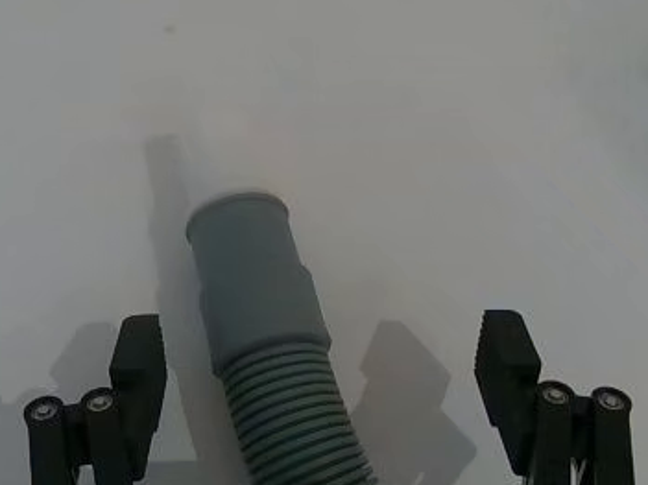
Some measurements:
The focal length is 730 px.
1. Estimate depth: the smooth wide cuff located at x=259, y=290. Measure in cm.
16 centimeters.
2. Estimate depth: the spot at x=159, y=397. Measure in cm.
16 centimeters.
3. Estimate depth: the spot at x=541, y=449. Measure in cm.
14 centimeters.
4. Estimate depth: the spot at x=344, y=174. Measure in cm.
21 centimeters.
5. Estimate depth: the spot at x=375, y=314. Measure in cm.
19 centimeters.
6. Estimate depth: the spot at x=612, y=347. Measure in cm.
20 centimeters.
